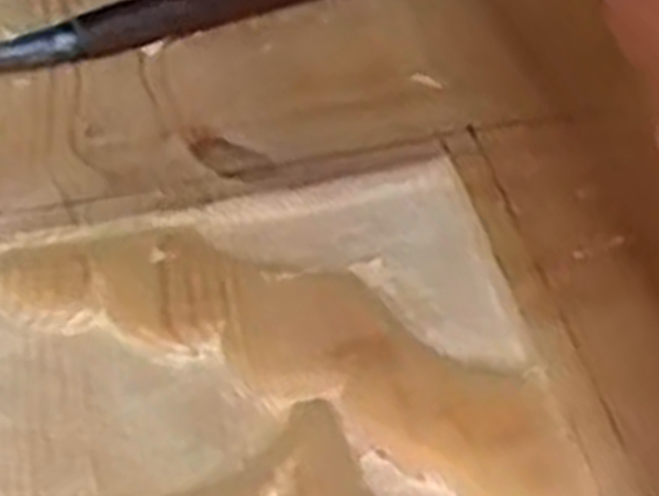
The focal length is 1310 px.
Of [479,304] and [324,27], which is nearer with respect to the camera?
[479,304]

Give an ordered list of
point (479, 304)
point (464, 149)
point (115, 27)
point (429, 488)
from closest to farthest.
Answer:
point (429, 488)
point (479, 304)
point (464, 149)
point (115, 27)

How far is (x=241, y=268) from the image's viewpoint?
37.2 centimetres

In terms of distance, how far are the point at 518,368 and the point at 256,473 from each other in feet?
0.236

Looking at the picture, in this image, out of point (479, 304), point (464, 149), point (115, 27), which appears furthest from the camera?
point (115, 27)

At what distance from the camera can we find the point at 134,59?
1.478 feet

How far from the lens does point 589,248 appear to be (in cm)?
35.8

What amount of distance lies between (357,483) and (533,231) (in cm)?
9.6

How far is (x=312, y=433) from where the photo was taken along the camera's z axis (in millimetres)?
324

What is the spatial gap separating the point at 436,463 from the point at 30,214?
0.151 meters

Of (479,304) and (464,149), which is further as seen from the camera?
(464,149)

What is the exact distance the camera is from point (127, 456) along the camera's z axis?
1.076 feet

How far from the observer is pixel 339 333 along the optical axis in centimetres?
34.9

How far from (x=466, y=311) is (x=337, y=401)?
0.050 meters

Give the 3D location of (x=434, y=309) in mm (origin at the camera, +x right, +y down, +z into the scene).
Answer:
(29, 17, 360)

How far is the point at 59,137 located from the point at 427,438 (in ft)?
0.560

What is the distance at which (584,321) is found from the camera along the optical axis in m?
0.339

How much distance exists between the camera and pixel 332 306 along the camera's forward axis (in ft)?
1.175

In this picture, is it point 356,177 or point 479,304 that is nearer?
point 479,304

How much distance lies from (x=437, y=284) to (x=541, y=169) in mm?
51

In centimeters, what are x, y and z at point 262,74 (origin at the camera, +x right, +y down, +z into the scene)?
(-2.2, -5.8, 44.4)

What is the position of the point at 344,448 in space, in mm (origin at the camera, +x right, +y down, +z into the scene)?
(4, 49, 319)

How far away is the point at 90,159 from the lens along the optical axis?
410 millimetres
